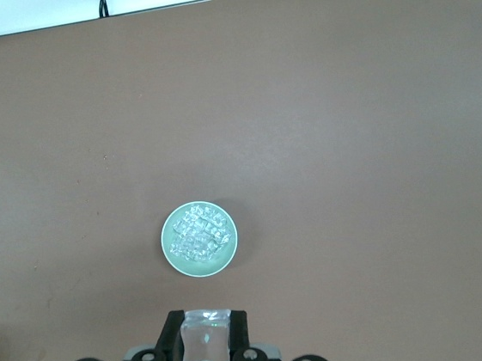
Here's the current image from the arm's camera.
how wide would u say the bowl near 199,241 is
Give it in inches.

Around 5.4 in

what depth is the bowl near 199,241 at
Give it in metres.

Around 0.610 m

